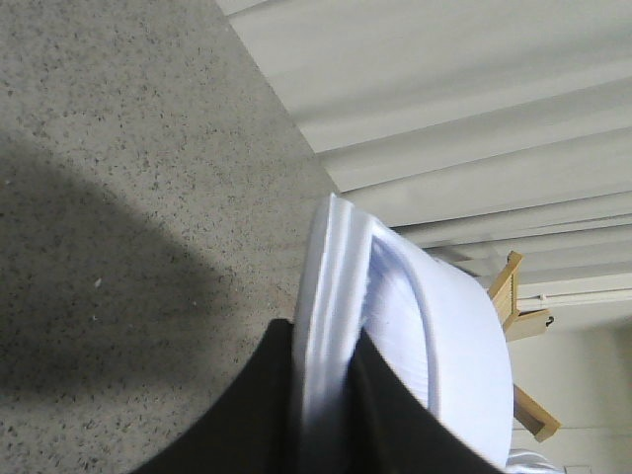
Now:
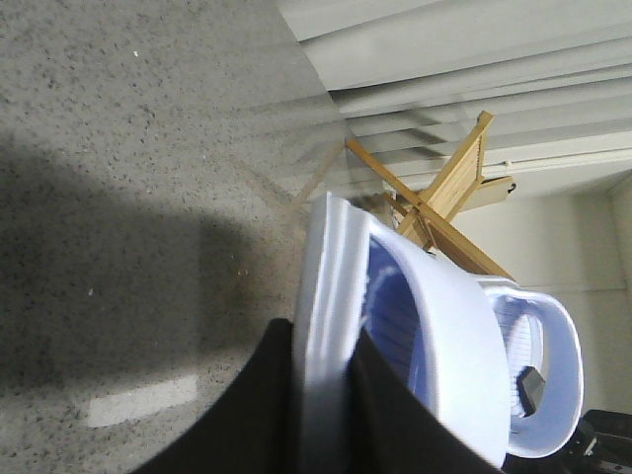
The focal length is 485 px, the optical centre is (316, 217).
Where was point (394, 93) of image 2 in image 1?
[427, 232]
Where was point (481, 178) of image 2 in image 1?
[516, 311]
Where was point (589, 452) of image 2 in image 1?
out of view
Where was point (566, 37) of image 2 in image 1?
[584, 189]
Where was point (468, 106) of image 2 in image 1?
[497, 244]
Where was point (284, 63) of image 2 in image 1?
hidden
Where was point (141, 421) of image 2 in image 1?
out of view
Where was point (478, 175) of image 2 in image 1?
[513, 308]
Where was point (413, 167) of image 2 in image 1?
hidden
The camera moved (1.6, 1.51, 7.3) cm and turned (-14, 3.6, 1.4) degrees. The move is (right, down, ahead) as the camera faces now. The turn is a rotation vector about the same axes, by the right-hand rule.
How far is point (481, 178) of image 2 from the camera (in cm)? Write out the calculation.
In image 1: (516, 311)
Lens distortion: small
Without the rotation = (516, 311) rotated by (14, -3.6, -1.4) degrees = (479, 186)
Parallax in y = 186 - 178 = 8 px, too small to triangulate
Depth ~ 136.4 cm
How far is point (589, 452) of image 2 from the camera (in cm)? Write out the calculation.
In image 1: out of view, so can't triangulate
Depth ~ 38.0 cm
